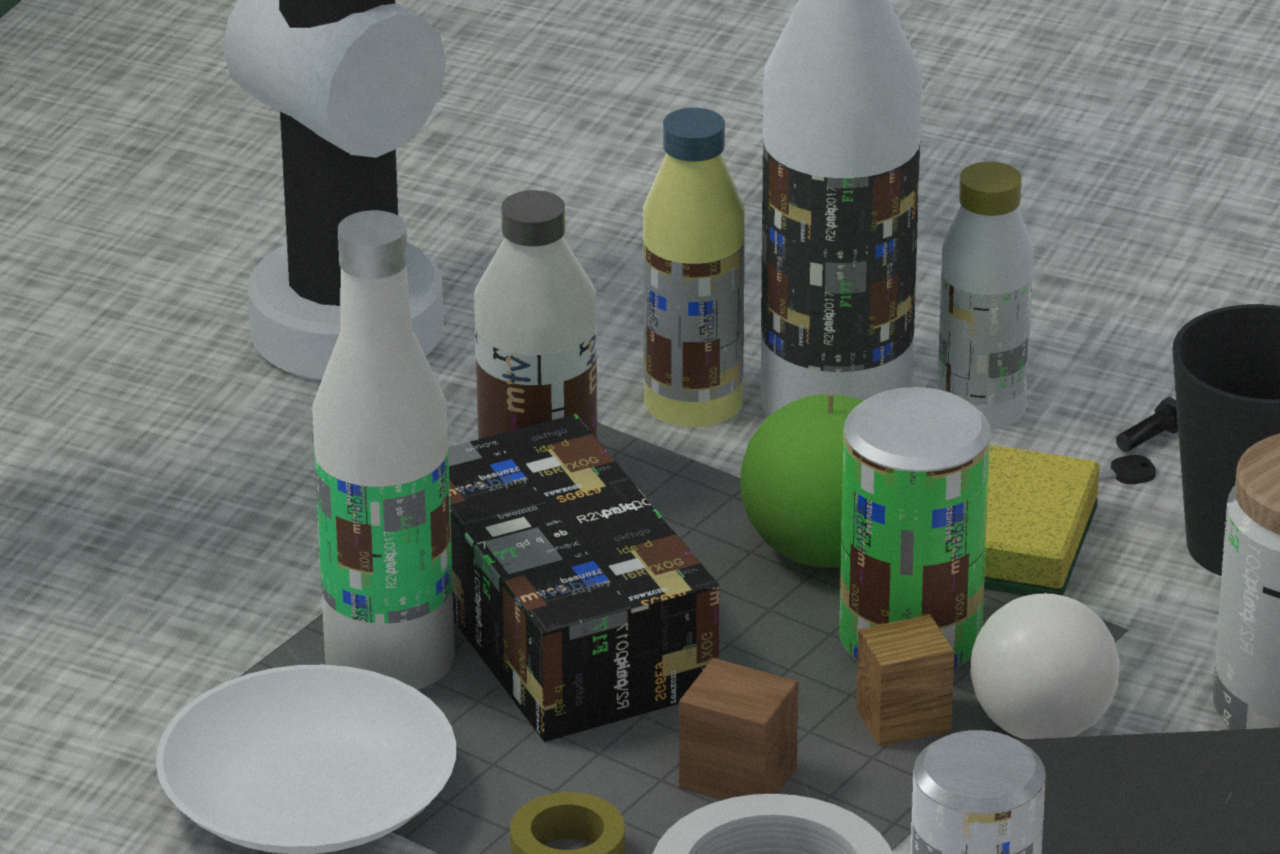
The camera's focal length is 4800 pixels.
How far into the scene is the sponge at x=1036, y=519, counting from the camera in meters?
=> Around 2.27 m.
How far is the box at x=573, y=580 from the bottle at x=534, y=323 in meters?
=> Just about 0.15 m.
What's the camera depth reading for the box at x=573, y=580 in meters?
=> Looks like 2.17 m.
